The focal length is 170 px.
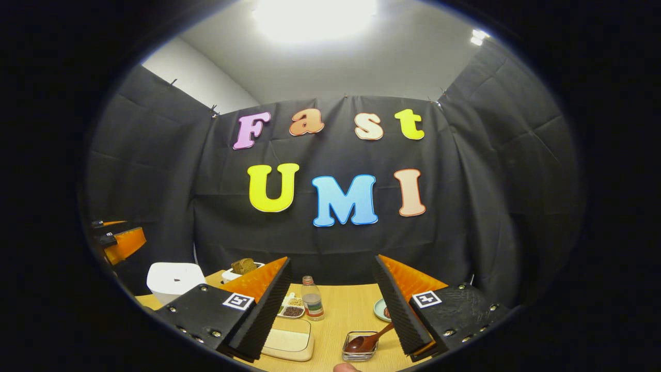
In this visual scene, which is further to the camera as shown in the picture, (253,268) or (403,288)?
(253,268)

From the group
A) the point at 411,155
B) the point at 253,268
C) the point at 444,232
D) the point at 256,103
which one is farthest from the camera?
the point at 256,103

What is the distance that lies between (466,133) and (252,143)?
4.676 ft

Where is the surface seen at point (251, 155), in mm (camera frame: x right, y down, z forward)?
(-532, -252, 989)

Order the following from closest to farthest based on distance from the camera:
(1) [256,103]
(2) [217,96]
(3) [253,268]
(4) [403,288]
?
(4) [403,288]
(3) [253,268]
(2) [217,96]
(1) [256,103]

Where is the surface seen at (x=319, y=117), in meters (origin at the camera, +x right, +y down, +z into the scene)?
(-0.080, -0.546, 1.029)

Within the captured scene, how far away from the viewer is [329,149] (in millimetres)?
991

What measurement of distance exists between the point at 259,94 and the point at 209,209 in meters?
2.58

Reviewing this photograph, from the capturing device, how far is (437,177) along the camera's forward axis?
86.5 centimetres

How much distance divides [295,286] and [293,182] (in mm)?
653

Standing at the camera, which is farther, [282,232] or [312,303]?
[282,232]

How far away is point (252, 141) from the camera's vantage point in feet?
3.29

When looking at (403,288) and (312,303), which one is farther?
(312,303)

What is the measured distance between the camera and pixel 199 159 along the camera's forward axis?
101.4cm

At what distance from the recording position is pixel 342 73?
190.7 cm

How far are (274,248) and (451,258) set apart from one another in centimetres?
102.9

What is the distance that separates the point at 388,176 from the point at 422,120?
1.926 ft

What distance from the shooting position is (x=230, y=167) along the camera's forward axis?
977 mm

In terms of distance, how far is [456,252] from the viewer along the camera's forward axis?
2.182ft

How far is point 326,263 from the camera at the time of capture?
0.85 m

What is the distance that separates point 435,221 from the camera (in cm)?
81.2

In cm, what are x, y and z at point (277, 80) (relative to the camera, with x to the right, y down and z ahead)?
(-88.9, -202.0, 206.6)

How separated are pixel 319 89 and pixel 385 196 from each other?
95.52 inches
